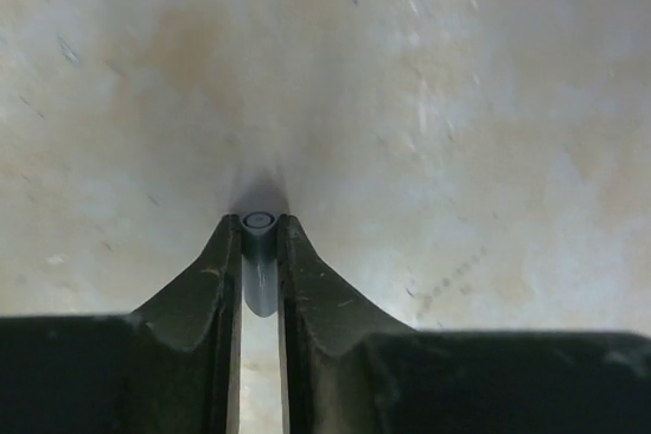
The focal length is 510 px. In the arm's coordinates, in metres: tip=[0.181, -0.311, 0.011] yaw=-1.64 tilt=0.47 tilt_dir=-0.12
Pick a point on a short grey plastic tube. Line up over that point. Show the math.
Short grey plastic tube: pixel (257, 221)
Going straight down, the gripper lands at: (261, 229)
Gap right in the picture ≈ -0.001 m
Gap up in the picture ≈ 0.003 m
Picture right, in the arm's axes = (cos(yaw), sin(yaw)) = (cos(-1.64), sin(-1.64)) = (-0.069, -0.998)
Picture up, in the arm's axes = (-sin(yaw), cos(yaw)) = (0.998, -0.069)
Move = gap right × picture right + gap up × picture up = -0.001 × (-0.069, -0.998) + 0.003 × (0.998, -0.069) = (0.003, 0.001) m
New position = tip + move = (0.181, -0.311) + (0.003, 0.001) = (0.184, -0.310) m
Distance to move = √(0.003² + 0.001²) = 0.003 m
Lined up before the move (within 0.02 m)? 0.003 < 0.02, so yes
